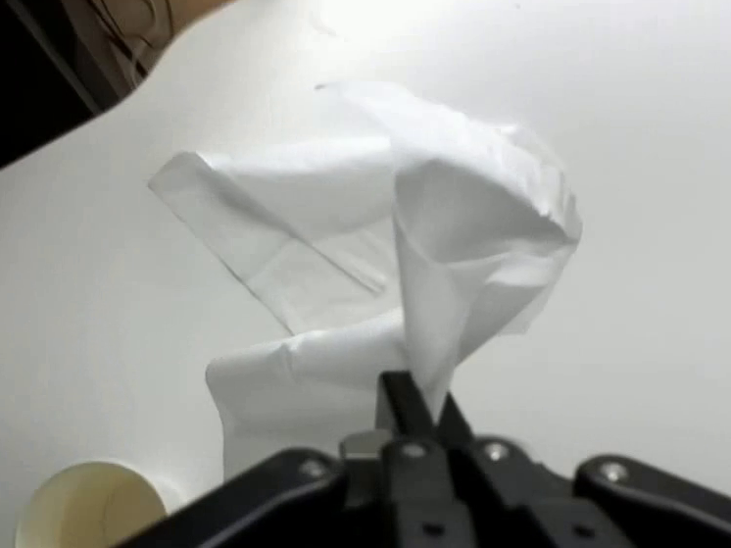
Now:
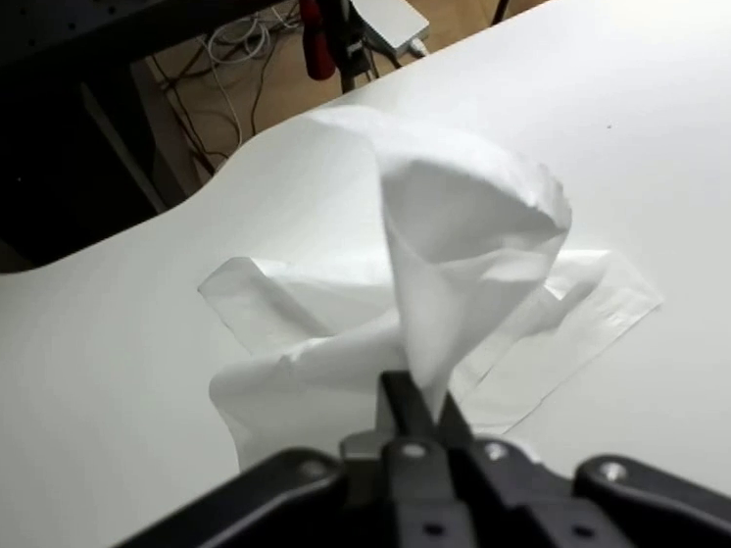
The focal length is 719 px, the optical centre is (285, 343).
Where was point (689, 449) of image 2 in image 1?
[588, 298]
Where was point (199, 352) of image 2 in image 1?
[156, 247]
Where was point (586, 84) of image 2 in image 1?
out of view
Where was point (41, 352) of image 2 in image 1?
[3, 258]
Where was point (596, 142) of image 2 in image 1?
[507, 22]
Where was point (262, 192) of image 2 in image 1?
[198, 87]
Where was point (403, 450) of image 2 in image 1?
on the gripper
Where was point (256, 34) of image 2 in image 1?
out of view
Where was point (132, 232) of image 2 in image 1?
[76, 135]
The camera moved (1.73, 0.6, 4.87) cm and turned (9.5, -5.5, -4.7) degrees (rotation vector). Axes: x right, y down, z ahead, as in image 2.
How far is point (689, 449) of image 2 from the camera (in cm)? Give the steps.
Match in image 1: (588, 298)
Lens distortion: small
Corrected for the turn = (588, 298) rotated by (-9.5, 5.5, 4.7) degrees = (673, 448)
Shift in x = 673 - 689 = -16 px
Pixels from centre = 673 - 285 = 388 px
Depth = (focal length * move right - pixels from centre * move ahead) / shift = (719 * 1.73 - 388 * 4.87) / (-16) = (1243.87 - 1889.56) / (-16) = -645.69 / (-16) = 40.4 cm
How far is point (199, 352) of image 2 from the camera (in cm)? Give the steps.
Match in image 1: (156, 247)
Lens distortion: small
Corrected for the turn = (156, 247) rotated by (-9.5, 5.5, 4.7) degrees = (230, 360)
Shift in x = 230 - 199 = 31 px
Pixels from centre = 230 - 285 = -55 px
Depth = (focal length * move right - pixels from centre * move ahead) / shift = (719 * 1.73 - (-55) * 4.87) / 31 = (1243.87 - (-267.85)) / 31 = 1511.72 / 31 = 48.8 cm
